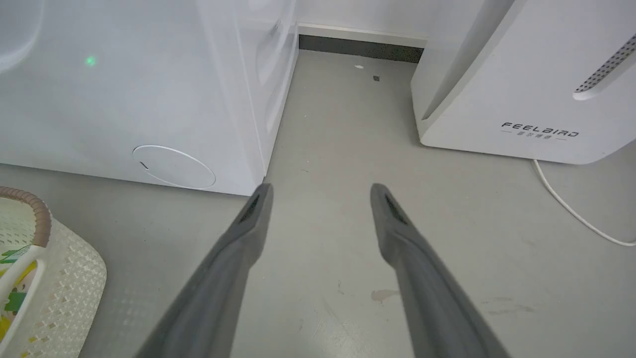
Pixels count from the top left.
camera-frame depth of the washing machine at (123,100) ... 24.5 centimetres.
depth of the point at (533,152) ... 47.6 centimetres.
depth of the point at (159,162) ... 34.0 centimetres.
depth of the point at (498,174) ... 48.7 centimetres.
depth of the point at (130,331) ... 31.0 centimetres.
